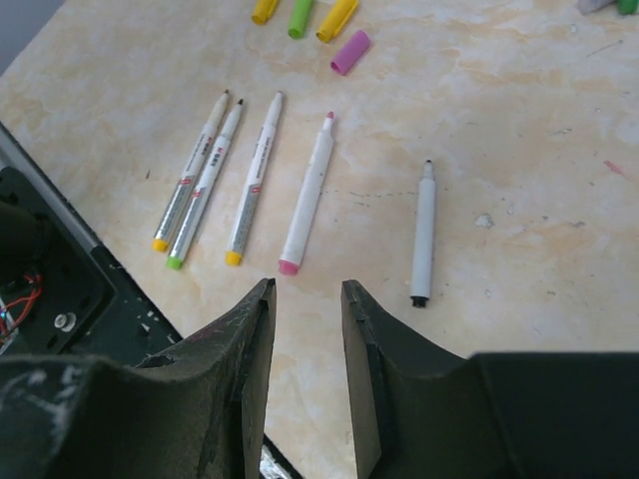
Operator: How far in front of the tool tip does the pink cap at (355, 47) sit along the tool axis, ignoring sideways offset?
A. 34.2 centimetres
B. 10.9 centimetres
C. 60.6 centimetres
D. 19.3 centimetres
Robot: D.
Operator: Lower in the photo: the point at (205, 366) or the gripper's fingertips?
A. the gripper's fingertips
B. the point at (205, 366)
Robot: B.
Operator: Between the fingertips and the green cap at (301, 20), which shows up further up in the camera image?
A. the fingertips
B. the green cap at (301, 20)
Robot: B.
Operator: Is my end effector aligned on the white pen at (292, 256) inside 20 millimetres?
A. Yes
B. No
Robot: B.
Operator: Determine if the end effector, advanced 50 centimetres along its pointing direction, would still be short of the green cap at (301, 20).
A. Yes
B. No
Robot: B.
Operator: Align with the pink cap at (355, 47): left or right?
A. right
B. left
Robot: A.
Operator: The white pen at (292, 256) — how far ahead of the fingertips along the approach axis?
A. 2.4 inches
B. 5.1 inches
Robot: A.
